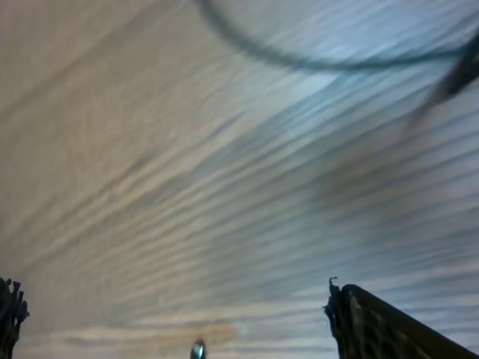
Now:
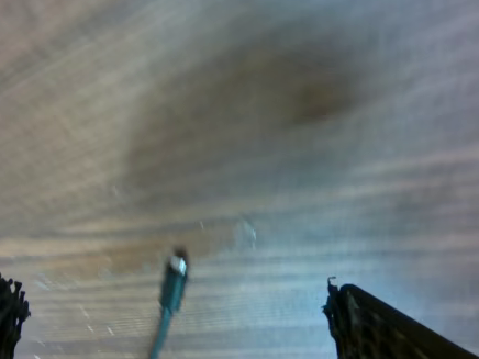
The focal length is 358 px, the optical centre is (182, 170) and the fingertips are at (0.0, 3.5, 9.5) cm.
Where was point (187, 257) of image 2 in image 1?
[205, 345]
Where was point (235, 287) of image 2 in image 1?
out of view
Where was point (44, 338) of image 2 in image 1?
out of view
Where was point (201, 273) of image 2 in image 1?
[214, 357]
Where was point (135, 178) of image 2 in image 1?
[173, 289]
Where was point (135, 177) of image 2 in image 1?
[173, 288]
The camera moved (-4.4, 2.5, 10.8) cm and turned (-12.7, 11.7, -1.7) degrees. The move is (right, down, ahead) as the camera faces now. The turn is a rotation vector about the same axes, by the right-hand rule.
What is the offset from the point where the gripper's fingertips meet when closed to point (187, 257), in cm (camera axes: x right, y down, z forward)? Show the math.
Same point in image 1: (205, 345)
Lens distortion: small
Without the rotation = (205, 345) rotated by (12.7, -11.7, 1.7) degrees = (129, 255)
Disparity in x = 129 - 187 = -58 px
Pixels from centre = 129 - 182 = -53 px
Depth = (focal length * move right - pixels from centre * move ahead) / disparity = (358 * (-4.4) - (-53) * 10.8) / (-58) = (-1575.2 - (-572.4)) / (-58) = -1002.8 / (-58) = 17.3 cm
Right of the camera = (x - centre x) * depth / focal length = (187 - 182) * 17.3 / 358 = 0.2 cm
Down from the camera = (y - centre y) * depth / focal length = (257 - 170) * 17.3 / 358 = 4.2 cm
From the fingertips = (right, down, depth) - fingertips = (0.2, 4.2, 17.3) - (0.0, 3.5, 9.5) = (0.2, 0.7, 7.8) cm
Between the fingers? no
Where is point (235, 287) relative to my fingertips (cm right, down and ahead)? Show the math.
Same point in image 1: out of view, so can't triangulate
Depth: about 17.3 cm
Right of the camera = (x - centre x) * depth / focal length = (235 - 182) * 17.3 / 358 = 2.6 cm
Down from the camera = (y - centre y) * depth / focal length = (287 - 170) * 17.3 / 358 = 5.7 cm
From the fingertips = (right, down, depth) - fingertips = (2.6, 5.7, 17.3) - (0.0, 3.5, 9.5) = (2.6, 2.2, 7.8) cm
Between the fingers? no
